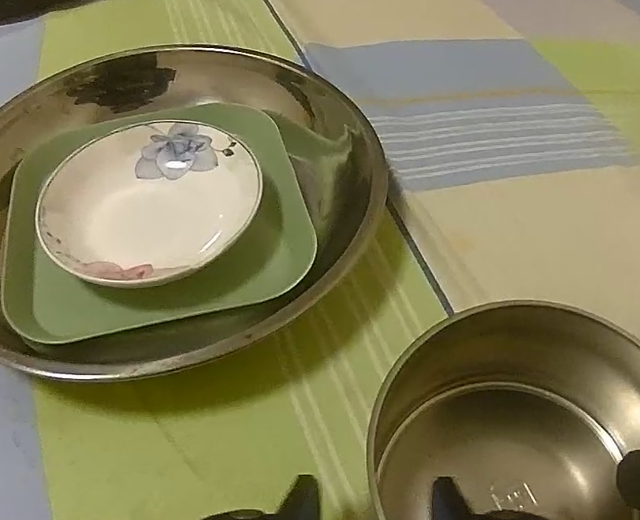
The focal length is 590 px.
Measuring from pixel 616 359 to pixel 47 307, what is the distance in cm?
22.0

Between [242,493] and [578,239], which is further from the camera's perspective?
[578,239]

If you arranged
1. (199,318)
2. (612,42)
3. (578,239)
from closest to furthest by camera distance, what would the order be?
(199,318) → (578,239) → (612,42)

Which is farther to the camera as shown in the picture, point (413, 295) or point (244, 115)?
point (244, 115)

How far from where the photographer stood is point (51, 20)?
1.334 feet

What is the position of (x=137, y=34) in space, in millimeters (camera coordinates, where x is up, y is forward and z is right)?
(165, 388, -132)

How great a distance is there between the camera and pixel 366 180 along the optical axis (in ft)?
0.812

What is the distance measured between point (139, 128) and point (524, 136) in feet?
0.688

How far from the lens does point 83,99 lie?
293 millimetres

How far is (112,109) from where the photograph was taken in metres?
0.300

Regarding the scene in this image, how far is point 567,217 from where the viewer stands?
0.281 meters

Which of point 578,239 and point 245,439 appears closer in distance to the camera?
point 245,439

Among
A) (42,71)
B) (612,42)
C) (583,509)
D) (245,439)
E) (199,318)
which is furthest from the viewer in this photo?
(612,42)

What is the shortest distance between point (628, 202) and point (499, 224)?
0.085 metres

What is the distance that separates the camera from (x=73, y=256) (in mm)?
235

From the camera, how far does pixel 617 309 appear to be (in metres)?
0.244

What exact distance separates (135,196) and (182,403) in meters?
0.110

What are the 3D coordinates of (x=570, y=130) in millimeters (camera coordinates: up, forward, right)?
(83, 329, 149)

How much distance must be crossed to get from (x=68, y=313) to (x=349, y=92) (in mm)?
201

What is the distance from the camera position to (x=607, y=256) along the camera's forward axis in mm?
264

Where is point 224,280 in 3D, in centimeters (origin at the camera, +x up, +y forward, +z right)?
(-0.8, 24.1, -4.0)

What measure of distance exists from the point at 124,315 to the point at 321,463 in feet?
0.322

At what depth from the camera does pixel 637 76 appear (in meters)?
0.384
